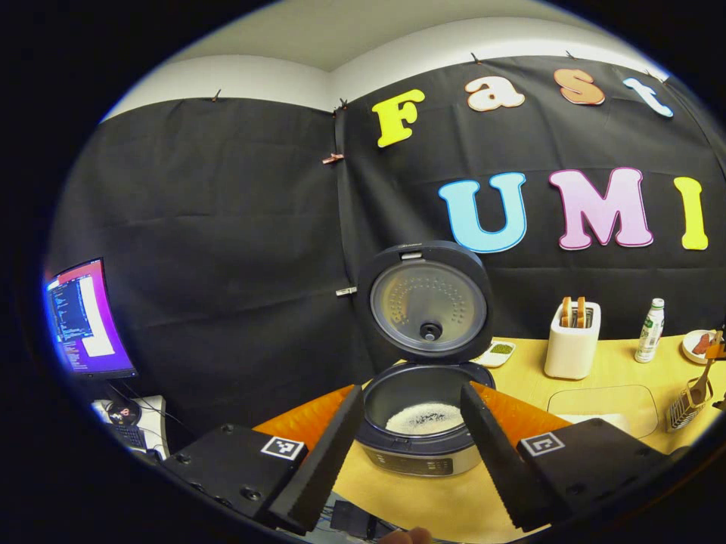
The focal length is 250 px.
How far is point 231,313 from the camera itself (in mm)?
761

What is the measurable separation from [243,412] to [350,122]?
1591mm

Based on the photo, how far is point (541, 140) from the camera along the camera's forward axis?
531 millimetres

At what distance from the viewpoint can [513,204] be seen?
0.668 metres

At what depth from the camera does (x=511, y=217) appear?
68.3cm

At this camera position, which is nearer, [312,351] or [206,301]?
[206,301]

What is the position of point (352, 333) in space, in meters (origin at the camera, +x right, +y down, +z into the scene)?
(-0.059, 0.327, 1.106)

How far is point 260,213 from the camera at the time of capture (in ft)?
2.858

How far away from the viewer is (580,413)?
0.831 ft

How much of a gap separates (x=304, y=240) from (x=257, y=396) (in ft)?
2.427

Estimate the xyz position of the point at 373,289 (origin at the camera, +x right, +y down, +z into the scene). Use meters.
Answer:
(0.017, 0.035, 0.418)

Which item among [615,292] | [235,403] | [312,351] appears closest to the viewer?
[615,292]

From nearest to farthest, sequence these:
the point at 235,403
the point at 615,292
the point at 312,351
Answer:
the point at 615,292, the point at 235,403, the point at 312,351

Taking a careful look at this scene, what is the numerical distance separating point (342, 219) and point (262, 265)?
467mm

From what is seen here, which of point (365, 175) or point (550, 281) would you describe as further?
point (365, 175)

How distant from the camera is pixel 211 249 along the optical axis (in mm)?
731

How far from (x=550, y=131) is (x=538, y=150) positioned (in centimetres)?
10.3

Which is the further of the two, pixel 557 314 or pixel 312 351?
pixel 312 351

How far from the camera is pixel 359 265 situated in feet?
3.689

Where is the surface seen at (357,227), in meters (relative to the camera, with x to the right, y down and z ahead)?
(-0.031, -0.235, 1.121)

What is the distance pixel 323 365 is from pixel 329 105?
5.254ft

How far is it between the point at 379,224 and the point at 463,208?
0.381m

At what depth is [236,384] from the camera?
0.709 metres
